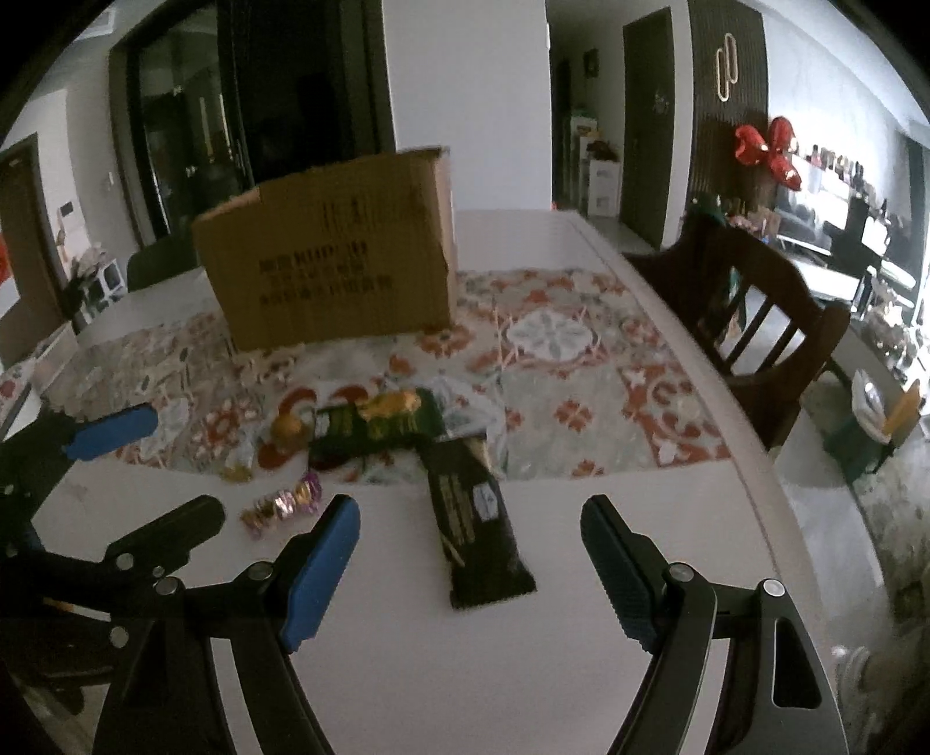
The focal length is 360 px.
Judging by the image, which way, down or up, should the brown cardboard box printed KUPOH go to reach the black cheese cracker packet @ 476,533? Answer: down
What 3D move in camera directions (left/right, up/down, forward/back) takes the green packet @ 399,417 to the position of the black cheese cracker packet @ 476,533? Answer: right by 1.9 inches, down by 2.1 inches and back by 2.3 inches
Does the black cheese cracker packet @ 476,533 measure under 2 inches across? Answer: yep
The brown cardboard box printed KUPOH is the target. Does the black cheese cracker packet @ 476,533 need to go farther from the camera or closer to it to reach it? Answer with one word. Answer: farther
